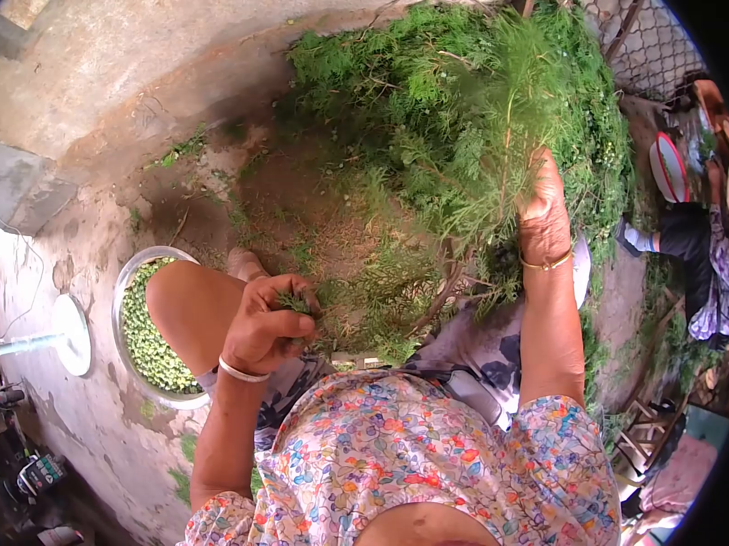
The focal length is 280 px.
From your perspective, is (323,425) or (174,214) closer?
(323,425)

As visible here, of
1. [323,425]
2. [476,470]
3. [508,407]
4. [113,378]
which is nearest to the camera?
[476,470]

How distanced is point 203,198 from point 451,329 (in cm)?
78.1

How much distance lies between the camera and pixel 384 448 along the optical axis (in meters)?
0.237

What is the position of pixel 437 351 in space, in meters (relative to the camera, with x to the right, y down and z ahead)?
(0.116, 0.123, 0.418)

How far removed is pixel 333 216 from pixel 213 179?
0.406 m

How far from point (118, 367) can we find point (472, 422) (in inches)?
46.11

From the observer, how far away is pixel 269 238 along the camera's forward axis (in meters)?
0.736

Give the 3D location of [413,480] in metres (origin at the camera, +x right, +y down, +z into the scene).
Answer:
(0.049, 0.179, 0.192)

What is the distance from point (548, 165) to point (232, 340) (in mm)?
351

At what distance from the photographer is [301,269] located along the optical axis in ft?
2.408

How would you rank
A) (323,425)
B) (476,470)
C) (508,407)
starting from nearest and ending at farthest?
(476,470) < (323,425) < (508,407)

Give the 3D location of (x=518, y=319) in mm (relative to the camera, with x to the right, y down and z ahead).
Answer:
(193, 57, 307)

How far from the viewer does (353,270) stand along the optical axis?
28.87 inches

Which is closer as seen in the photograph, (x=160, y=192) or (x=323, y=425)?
(x=323, y=425)

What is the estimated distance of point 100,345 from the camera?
724mm

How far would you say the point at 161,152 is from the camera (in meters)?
0.721

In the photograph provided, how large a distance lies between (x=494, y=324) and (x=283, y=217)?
0.600m

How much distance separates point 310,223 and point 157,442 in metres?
1.025

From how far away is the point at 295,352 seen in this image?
10.77 inches

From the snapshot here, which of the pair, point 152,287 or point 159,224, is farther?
point 159,224

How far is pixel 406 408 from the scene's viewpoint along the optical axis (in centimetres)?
28.2

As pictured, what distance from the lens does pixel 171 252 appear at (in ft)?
1.995
